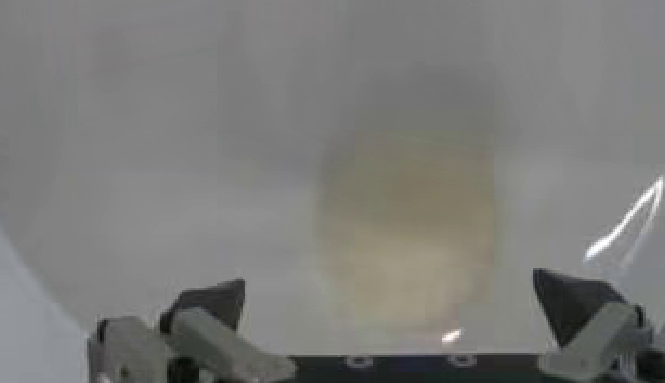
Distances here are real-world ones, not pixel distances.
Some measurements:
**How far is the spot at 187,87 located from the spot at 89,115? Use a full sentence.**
The vector from the spot at 187,87 to the spot at 89,115 has a length of 3.8 cm.

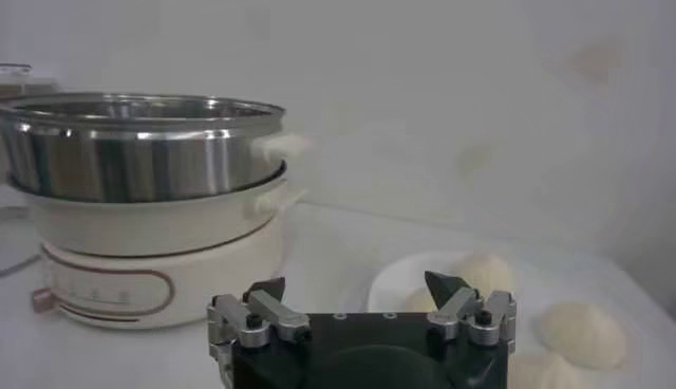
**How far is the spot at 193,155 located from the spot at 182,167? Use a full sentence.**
The vector from the spot at 193,155 to the spot at 182,167 has a length of 1.4 cm.

